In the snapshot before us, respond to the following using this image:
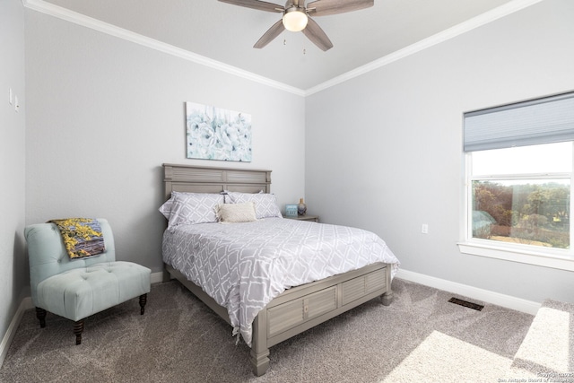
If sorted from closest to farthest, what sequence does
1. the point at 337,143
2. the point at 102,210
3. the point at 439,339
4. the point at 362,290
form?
the point at 439,339 < the point at 362,290 < the point at 102,210 < the point at 337,143

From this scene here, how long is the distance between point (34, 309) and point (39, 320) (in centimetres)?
47

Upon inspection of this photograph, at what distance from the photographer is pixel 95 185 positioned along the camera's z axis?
9.10 ft

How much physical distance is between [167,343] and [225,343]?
1.43ft

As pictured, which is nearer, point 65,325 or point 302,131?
point 65,325

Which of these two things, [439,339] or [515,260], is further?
[515,260]

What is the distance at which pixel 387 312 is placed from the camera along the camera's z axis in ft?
7.82

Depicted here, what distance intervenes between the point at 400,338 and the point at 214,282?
148 centimetres

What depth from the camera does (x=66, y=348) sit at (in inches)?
72.0

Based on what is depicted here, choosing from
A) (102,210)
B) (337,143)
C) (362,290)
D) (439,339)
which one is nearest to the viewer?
(439,339)

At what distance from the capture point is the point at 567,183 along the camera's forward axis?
2281mm

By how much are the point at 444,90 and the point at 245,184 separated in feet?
9.11

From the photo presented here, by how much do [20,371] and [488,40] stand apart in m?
4.61

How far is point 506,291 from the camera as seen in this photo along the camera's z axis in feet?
8.19

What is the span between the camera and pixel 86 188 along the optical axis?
2723mm

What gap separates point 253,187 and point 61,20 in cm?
276

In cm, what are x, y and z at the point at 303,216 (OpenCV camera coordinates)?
(27, 41, 417)

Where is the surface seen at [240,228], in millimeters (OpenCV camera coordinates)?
(-477, 380, 2658)

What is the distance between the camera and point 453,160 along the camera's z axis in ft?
9.36

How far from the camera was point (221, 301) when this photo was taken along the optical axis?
5.98 feet

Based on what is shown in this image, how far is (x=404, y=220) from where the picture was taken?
3.28 metres

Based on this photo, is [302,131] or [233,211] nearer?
[233,211]

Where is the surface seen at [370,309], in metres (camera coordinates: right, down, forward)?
(0.79, 1.12, 2.44)
